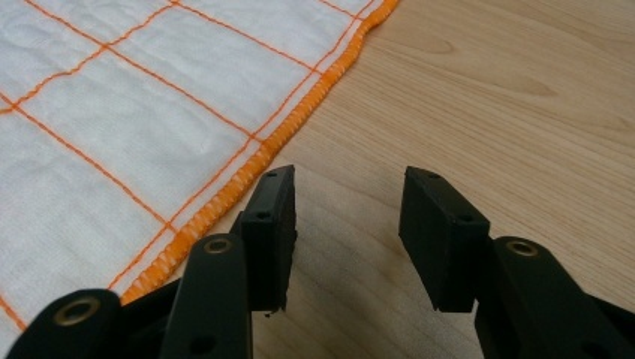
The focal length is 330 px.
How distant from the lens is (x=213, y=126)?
13.5cm

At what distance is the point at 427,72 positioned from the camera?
0.155 meters

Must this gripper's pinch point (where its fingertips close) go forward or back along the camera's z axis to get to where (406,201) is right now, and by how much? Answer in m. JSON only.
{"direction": "back", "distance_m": 0.020}

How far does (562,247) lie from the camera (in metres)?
0.115

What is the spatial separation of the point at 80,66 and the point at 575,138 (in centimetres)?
22.4

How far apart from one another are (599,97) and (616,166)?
3.9 cm

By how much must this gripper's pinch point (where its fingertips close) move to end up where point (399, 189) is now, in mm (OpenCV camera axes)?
(23, -5, 12)

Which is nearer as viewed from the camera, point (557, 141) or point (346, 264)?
point (346, 264)

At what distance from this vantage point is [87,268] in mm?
105

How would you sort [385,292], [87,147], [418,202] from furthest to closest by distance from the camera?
[87,147] > [385,292] > [418,202]

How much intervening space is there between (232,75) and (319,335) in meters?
0.115

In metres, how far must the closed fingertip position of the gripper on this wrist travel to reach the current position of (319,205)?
0.011

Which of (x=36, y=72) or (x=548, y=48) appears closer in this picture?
(x=36, y=72)

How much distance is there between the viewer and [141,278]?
0.104 meters

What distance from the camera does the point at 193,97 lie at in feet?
0.466

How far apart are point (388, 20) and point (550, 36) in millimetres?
87

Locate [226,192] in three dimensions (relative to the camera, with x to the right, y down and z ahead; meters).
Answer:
(-0.033, 0.004, 0.120)

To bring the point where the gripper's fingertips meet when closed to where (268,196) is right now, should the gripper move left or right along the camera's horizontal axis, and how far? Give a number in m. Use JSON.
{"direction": "left", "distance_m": 0.021}

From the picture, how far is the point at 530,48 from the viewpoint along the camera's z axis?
0.547 ft

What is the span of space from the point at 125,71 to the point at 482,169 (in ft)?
0.534

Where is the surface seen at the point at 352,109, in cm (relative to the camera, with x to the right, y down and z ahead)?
(1.6, -3.1, 14.2)

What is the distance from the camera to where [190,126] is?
0.442 ft

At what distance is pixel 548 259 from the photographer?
2.46 inches

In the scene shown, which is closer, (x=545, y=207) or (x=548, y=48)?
(x=545, y=207)

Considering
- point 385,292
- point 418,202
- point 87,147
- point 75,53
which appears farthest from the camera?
point 75,53

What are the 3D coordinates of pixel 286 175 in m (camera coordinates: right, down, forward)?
(-0.008, -0.001, 0.094)

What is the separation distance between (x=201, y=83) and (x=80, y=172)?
0.199 ft
